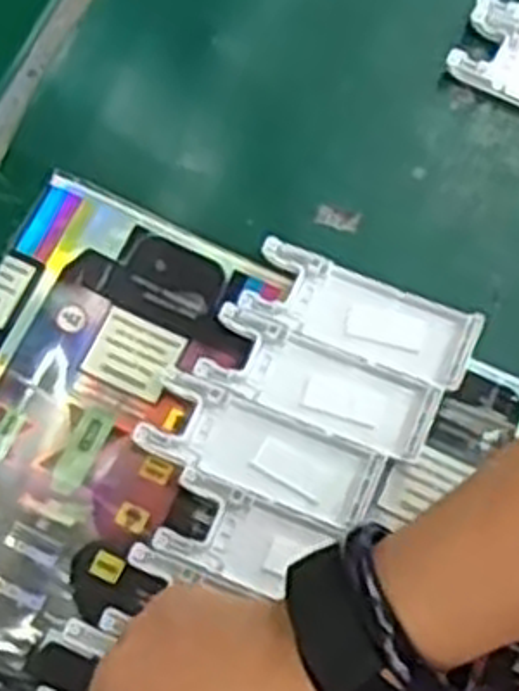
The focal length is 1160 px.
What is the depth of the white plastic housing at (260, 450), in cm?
50.8
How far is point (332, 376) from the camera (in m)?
0.515
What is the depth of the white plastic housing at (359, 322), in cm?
53.0
